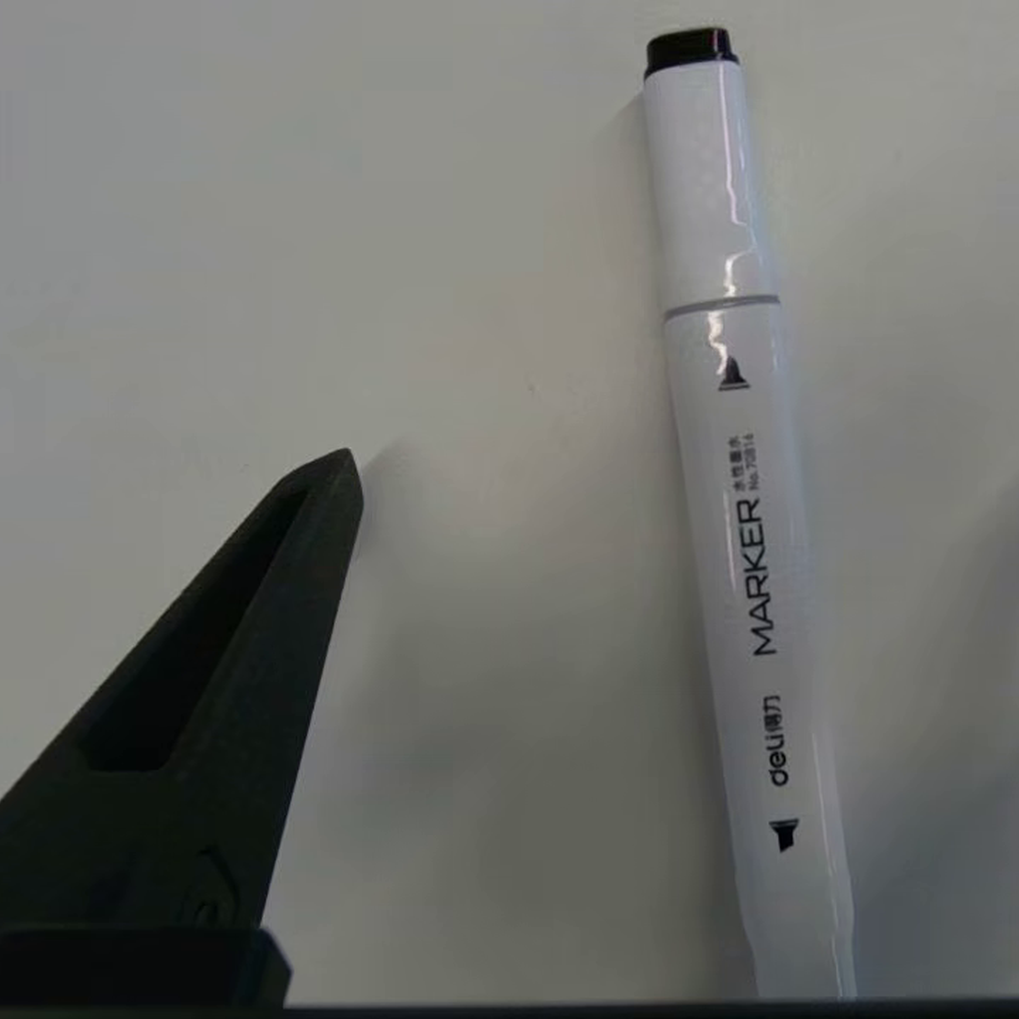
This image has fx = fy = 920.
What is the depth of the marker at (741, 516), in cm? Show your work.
Actual span ~ 1.5 cm
Endpoints: (691, 522), (802, 509)
Span in pixels = sqrt((802 - 691)**2 + (522 - 509)**2) = 112 px
Depth = focal length * actual span / span in pixels = 920 * 1.5 / 112 = 12.3 cm
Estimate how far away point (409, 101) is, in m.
0.133
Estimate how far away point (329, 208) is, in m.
0.134
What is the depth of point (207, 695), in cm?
7.9
